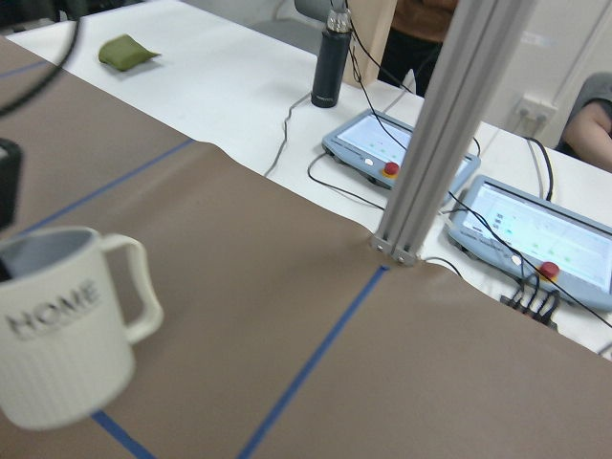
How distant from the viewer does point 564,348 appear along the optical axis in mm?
547

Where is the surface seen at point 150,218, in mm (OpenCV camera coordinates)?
(-217, -13, 614)

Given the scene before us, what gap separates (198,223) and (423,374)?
0.353m

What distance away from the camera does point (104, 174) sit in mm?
667

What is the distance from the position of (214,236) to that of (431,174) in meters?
0.296

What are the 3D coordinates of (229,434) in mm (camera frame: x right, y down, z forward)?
(-75, 198, 423)

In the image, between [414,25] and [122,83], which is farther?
[414,25]

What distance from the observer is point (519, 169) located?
1025 millimetres

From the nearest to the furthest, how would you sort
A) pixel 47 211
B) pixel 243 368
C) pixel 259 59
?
pixel 243 368
pixel 47 211
pixel 259 59

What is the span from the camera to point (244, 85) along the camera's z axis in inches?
44.95

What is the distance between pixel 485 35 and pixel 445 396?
1.206 ft

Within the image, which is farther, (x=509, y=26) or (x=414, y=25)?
(x=414, y=25)

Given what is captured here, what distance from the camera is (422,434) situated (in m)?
0.448

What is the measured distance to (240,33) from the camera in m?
1.384

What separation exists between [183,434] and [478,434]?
297mm

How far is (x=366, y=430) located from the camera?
444 millimetres

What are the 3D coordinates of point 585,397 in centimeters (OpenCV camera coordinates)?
(31.8, 19.3, 50.3)

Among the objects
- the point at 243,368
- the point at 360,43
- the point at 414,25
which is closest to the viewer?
the point at 243,368

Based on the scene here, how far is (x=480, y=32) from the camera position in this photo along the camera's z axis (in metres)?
0.404

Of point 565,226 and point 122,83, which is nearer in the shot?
point 565,226

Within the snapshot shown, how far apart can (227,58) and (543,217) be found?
910mm

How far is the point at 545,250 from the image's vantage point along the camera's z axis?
787 mm

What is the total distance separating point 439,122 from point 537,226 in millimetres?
478
